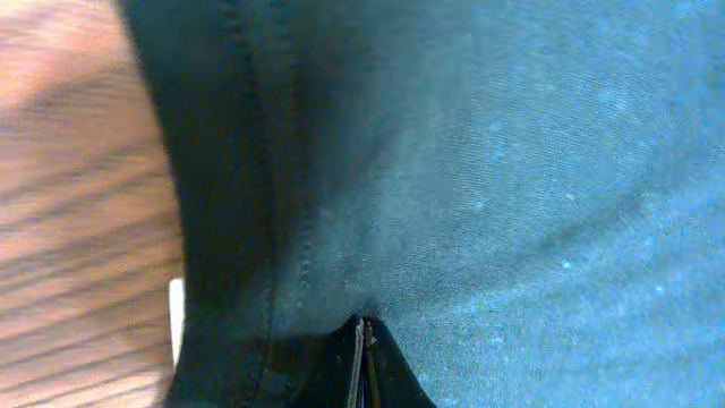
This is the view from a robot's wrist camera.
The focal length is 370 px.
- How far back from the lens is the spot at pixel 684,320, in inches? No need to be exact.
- 5 in.
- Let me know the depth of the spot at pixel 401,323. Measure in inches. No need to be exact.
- The camera is 4 in from the spot at pixel 401,323.
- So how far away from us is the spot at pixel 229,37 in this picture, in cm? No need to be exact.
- About 7 cm from the camera.
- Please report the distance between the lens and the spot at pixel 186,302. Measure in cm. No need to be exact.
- Maybe 9 cm.
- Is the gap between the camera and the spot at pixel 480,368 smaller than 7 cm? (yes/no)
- no
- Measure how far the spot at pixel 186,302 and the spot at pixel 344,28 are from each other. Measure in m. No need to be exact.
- About 0.07 m apart.
